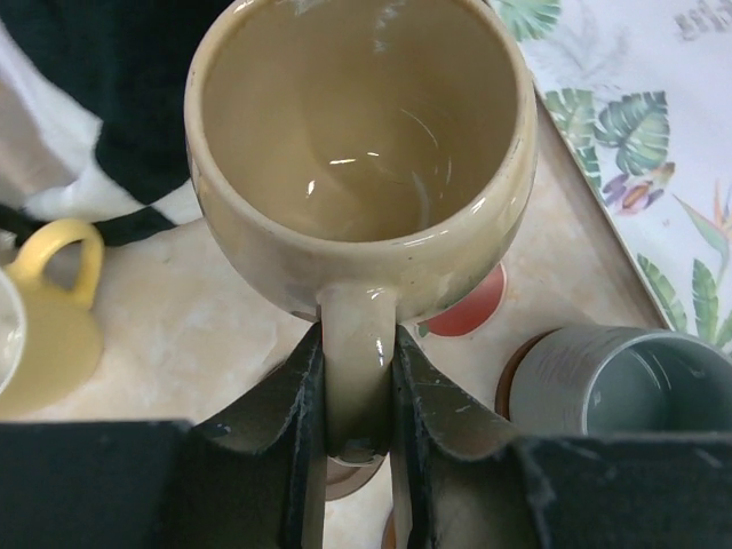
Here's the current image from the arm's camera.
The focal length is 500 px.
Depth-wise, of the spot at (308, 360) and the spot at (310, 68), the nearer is the spot at (308, 360).
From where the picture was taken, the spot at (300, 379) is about 4.0 in away.
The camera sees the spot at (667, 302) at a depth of 13.2 in.
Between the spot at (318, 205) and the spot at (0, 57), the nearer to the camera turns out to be the spot at (318, 205).
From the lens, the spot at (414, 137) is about 7.0 in away.
